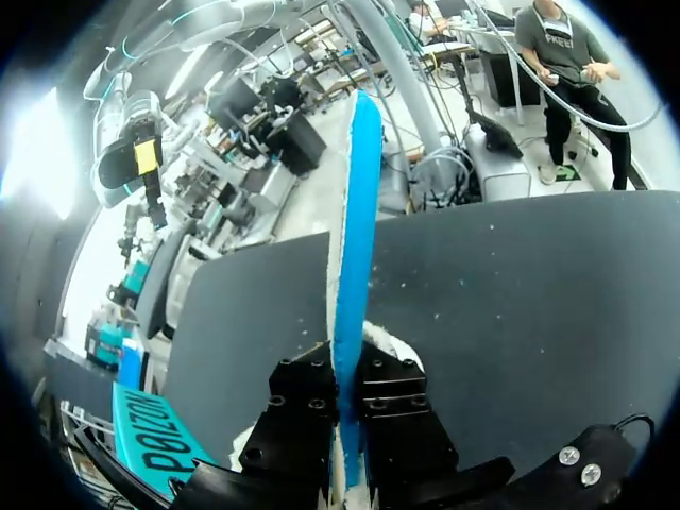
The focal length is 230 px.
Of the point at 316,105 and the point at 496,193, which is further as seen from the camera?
the point at 316,105

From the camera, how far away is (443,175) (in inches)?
35.41

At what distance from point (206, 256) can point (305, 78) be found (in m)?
3.292

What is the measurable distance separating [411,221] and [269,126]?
89.93 inches

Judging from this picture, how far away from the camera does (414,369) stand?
8.0 cm

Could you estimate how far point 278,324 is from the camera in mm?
262

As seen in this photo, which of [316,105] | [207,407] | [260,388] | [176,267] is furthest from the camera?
[316,105]

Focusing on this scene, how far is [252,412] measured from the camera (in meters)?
0.215

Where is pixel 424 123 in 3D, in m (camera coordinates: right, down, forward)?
(0.306, -0.546, 0.731)

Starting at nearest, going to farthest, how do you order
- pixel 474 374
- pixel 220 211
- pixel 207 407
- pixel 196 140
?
pixel 474 374 → pixel 207 407 → pixel 196 140 → pixel 220 211

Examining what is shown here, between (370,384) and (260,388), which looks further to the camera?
(260,388)

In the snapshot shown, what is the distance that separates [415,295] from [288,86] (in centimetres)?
385.5

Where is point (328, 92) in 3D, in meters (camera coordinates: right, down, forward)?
(-0.093, -0.854, 0.901)

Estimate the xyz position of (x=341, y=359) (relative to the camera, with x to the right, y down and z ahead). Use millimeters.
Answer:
(-2, 39, 84)

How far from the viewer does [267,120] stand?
1882 mm

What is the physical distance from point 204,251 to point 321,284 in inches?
46.19

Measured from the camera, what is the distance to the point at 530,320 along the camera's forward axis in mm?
126

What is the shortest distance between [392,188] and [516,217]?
2.592 feet

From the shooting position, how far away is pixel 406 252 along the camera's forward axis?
0.717ft

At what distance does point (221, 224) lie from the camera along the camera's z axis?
2.772 metres

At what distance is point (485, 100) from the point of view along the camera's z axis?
54.19 inches

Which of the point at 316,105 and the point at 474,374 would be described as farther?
the point at 316,105

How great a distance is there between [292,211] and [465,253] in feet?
5.927
